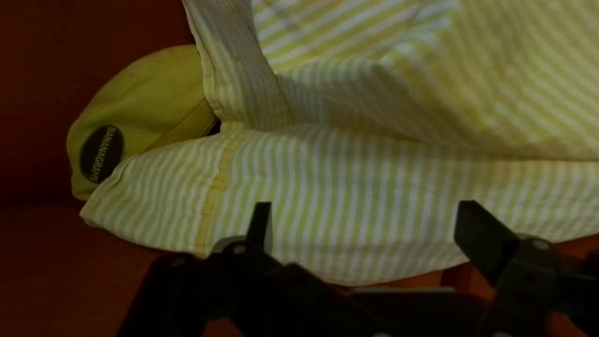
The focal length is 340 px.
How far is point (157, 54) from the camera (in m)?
0.293
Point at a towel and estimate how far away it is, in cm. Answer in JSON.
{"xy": [337, 182], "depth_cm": 21.1}
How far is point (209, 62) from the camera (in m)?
0.288
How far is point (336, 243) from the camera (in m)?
0.209
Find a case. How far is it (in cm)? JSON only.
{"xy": [150, 100], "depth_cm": 28.9}
